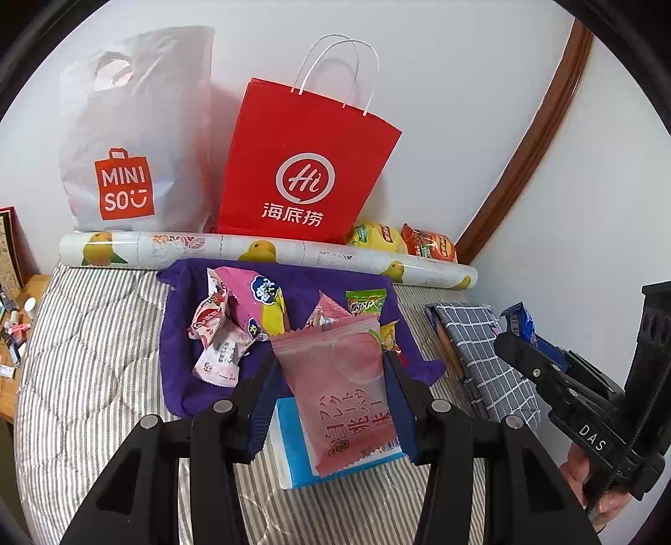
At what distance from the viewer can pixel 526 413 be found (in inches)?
14.86

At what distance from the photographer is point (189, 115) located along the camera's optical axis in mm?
216

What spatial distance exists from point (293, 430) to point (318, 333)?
0.143m

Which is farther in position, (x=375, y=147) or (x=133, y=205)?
(x=375, y=147)

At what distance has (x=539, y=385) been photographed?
11.1 centimetres

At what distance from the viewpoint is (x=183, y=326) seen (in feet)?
0.845

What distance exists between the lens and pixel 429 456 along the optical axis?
2.38 inches

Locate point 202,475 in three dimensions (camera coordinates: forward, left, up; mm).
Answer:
(45, 31, -44)

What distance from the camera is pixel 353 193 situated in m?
0.383

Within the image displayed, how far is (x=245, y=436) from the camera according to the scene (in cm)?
6.5

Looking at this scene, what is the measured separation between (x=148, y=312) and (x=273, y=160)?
262 mm

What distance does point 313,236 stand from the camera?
1.408 feet

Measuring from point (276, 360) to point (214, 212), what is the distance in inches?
14.24

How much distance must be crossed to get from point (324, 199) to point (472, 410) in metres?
0.436

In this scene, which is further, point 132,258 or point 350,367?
point 132,258

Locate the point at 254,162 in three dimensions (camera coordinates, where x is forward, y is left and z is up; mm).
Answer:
(302, 102, 171)

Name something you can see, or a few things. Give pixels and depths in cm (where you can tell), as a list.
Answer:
- white plastic bag [134, 138]: 19.0 cm
- pink peach snack packet [342, 390]: 10.7 cm
- red paper bag [302, 168]: 32.7 cm
- purple cloth [188, 360]: 24.1 cm
- cluttered wooden table [16, 336]

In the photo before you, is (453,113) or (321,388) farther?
(453,113)
